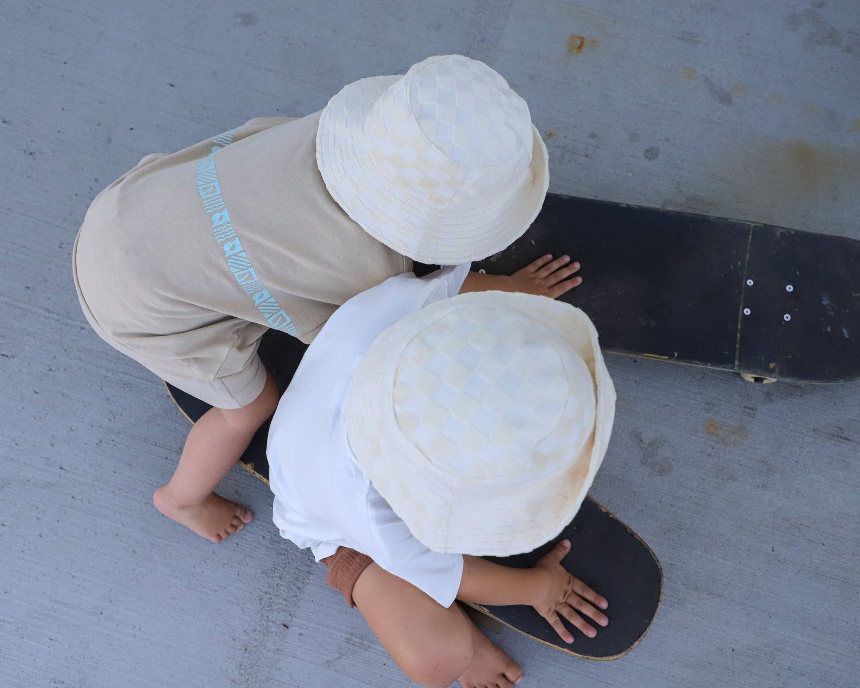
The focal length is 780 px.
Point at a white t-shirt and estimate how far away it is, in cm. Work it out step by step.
Location: (326, 452)
Edge pixels: (349, 544), (355, 297)
Span in pixels = sqrt((355 - 349)**2 + (544 - 297)**2) = 247 px
Physical span ~ 31.0 cm
Distance = focal length * physical span / span in pixels = 780 * 31.0 / 247 = 97.9 cm
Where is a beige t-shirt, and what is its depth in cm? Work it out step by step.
Location: (221, 249)
Edge pixels: (79, 296), (345, 213)
Span in pixels = sqrt((345 - 79)**2 + (296 - 213)**2) = 279 px
Physical span ~ 35.4 cm
Distance = focal length * physical span / span in pixels = 780 * 35.4 / 279 = 99.0 cm
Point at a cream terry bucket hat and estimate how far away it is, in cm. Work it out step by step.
Location: (482, 421)
Edge pixels: (400, 516), (578, 309)
Span in pixels = sqrt((578 - 400)**2 + (516 - 309)**2) = 273 px
Physical span ~ 25.6 cm
Distance = focal length * physical span / span in pixels = 780 * 25.6 / 273 = 73.1 cm
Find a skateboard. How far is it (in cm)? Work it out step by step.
Location: (587, 540)
Edge pixels: (164, 385), (653, 616)
Span in pixels = sqrt((653 - 164)**2 + (616 - 385)**2) = 541 px
Physical span ~ 89.6 cm
Distance = focal length * physical span / span in pixels = 780 * 89.6 / 541 = 129.2 cm
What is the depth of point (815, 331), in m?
1.331
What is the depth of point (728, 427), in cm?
140.4
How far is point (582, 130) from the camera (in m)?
1.493
